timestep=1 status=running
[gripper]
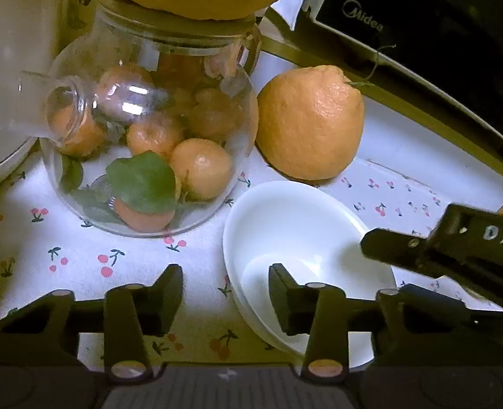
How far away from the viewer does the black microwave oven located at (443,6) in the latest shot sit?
It's about 21.4 cm away.
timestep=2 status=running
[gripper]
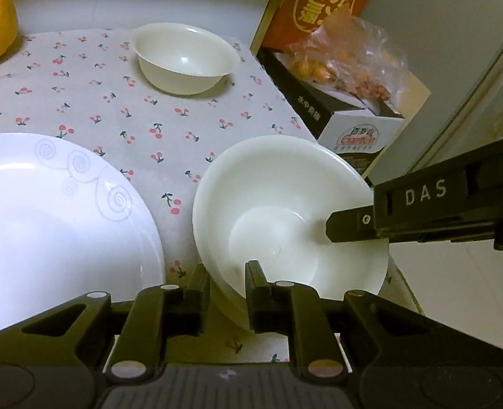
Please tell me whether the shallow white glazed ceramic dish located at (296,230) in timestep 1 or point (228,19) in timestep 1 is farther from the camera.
The shallow white glazed ceramic dish located at (296,230) in timestep 1 is more distant.
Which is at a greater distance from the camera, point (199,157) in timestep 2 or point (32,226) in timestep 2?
The more distant is point (199,157) in timestep 2.
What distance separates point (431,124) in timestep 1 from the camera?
Around 35.9 cm.
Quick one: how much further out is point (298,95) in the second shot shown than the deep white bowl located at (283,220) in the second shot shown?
41.1 cm farther.
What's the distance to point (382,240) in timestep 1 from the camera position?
Point (382,240) in timestep 1 sits about 15.9 cm away.
